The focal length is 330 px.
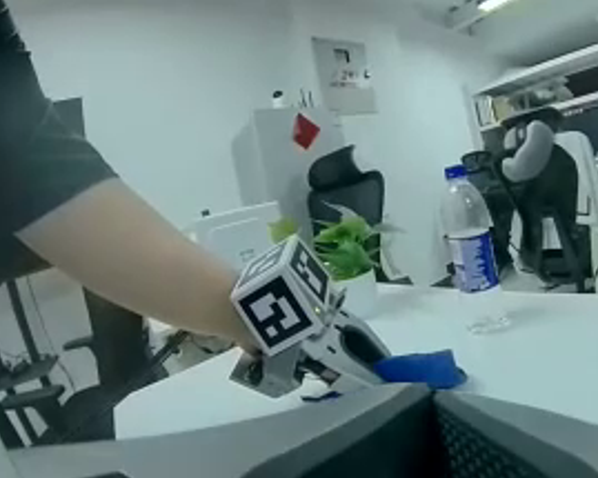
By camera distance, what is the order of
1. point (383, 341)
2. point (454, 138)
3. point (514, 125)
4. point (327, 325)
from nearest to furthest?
point (327, 325) → point (383, 341) → point (514, 125) → point (454, 138)

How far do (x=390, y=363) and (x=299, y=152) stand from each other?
159.3 cm

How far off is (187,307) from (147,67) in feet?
7.193

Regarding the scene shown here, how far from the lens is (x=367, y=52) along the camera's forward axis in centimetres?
246.0

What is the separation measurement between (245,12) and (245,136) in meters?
1.089

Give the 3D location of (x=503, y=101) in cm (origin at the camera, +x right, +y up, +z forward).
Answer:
(201.3, 147.5, 284.9)

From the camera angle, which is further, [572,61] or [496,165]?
[572,61]

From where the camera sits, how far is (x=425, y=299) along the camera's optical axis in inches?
24.08

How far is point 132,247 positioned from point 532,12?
4.307m

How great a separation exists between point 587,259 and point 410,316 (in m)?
1.258

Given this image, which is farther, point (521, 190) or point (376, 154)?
point (376, 154)

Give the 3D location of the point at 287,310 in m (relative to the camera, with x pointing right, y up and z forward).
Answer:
(-0.011, -0.061, 0.301)

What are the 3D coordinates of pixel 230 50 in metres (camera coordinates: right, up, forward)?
(-0.537, 1.245, 2.222)

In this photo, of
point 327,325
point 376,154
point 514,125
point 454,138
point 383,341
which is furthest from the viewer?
point 454,138

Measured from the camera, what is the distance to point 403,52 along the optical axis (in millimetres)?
2692

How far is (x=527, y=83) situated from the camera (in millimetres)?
2846

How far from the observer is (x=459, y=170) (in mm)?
393

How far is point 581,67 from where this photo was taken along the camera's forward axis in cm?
231.6

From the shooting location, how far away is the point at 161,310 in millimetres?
345

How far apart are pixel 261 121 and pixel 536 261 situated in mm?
1575

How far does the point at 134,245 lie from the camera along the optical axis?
333 millimetres

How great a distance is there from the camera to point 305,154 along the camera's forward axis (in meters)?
1.828
